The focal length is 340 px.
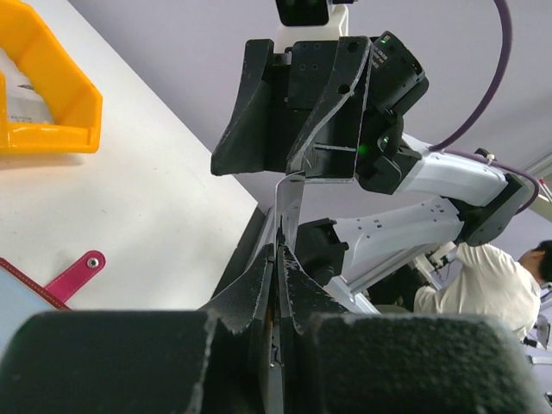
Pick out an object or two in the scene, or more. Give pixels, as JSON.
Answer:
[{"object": "thin grey strip", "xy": [291, 208]}]

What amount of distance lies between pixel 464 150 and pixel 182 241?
1.946 feet

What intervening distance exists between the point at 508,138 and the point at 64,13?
896mm

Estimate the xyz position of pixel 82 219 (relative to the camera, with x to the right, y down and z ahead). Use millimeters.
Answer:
(-212, 8, 364)

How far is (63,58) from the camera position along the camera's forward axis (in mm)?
391

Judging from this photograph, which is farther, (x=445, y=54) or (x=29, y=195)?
(x=445, y=54)

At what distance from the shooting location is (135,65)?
2.423ft

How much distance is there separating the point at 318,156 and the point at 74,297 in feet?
0.824

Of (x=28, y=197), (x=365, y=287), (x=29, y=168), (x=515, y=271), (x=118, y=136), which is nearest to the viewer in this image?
(x=28, y=197)

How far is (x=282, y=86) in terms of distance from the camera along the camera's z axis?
0.270 meters

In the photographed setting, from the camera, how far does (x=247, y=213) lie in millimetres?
702

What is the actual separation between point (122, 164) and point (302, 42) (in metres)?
0.332

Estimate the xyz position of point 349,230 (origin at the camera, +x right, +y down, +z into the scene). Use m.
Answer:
(0.105, 0.027, 0.501)

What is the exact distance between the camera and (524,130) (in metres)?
0.673

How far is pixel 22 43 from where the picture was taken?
39.8 cm

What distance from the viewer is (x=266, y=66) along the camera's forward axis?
0.256 m

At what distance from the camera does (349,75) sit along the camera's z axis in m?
0.229

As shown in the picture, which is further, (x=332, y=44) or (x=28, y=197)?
(x=28, y=197)
